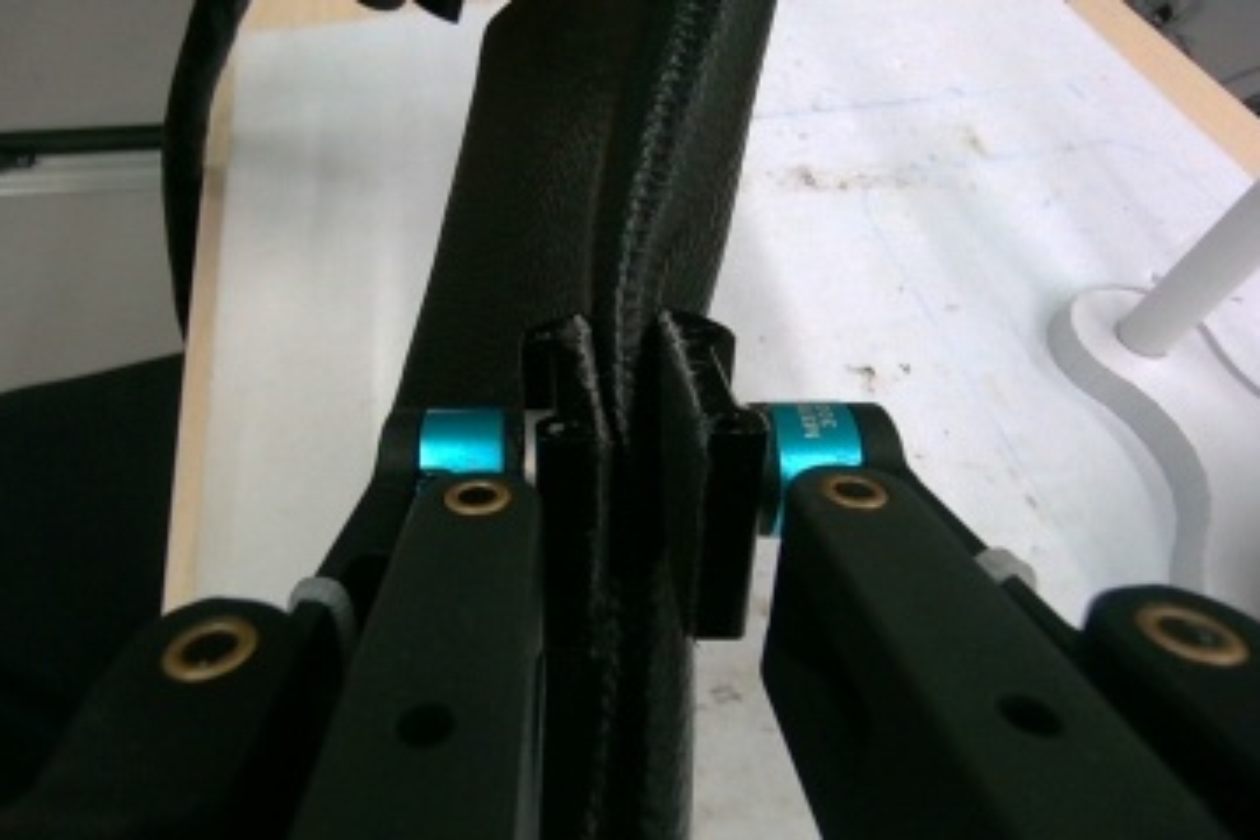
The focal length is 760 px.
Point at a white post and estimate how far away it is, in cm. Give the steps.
Pixel: (1258, 225)
Opposite edges: (1205, 237), (1247, 279)
Size in pixels = sqrt((1247 - 1205)**2 + (279 - 237)**2) = 59 px
Actual size ~ 2.0 cm
Depth = focal length * actual size / size in pixels = 760 * 2.0 / 59 = 25.8 cm
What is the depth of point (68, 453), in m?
0.365
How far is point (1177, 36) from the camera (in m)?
1.673
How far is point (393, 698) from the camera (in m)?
0.053
